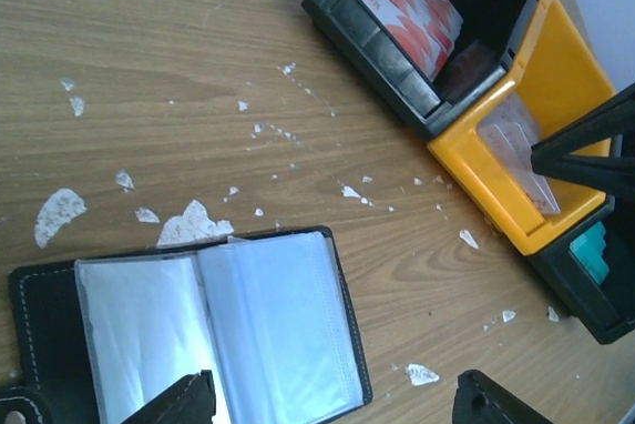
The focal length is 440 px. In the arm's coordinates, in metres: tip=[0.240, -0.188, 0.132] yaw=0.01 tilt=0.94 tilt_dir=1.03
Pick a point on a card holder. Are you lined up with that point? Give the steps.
Card holder: pixel (44, 294)
Going straight down, the gripper lands at: (172, 393)
Error right in the picture ≈ -0.055 m
Error up in the picture ≈ 0.038 m
Picture right, in the arm's axes = (cos(yaw), sin(yaw)) = (cos(0.01), sin(0.01)) = (1.000, 0.010)
Picture up, in the arm's axes = (-sin(yaw), cos(yaw)) = (-0.010, 1.000)
Move = error right * picture right + error up * picture up = -0.055 * (1.000, 0.010) + 0.038 * (-0.010, 1.000) = (-0.055, 0.037) m
Target = tip + move = (0.240, -0.188) + (-0.055, 0.037) = (0.185, -0.151) m
Distance to move = sqrt((-0.055)^2 + 0.037^2) = 0.066 m
Lined up (within 0.02 m)? 0.066 >= 0.02, so no
